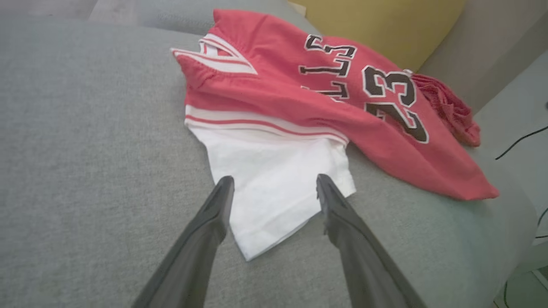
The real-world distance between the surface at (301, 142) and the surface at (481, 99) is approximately 95.8 cm.
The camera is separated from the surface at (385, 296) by 5.3 cm.
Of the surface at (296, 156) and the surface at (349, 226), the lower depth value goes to the surface at (349, 226).
